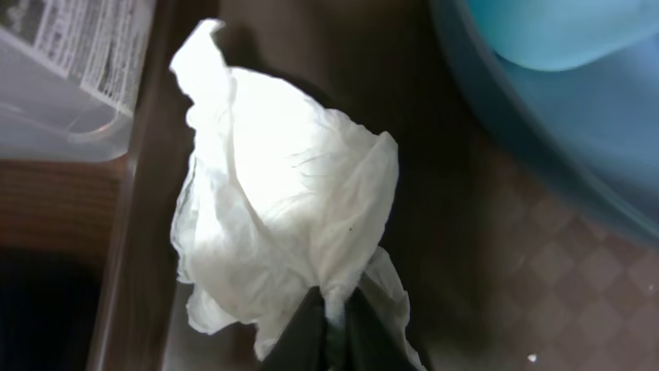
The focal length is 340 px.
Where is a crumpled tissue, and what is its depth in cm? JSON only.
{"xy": [278, 196], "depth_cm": 10.1}
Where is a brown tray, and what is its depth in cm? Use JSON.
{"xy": [474, 268], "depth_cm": 11.4}
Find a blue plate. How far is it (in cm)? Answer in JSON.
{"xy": [577, 134], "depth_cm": 12.0}
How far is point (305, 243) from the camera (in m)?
0.098
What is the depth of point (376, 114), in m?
0.120
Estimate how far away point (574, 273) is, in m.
0.115
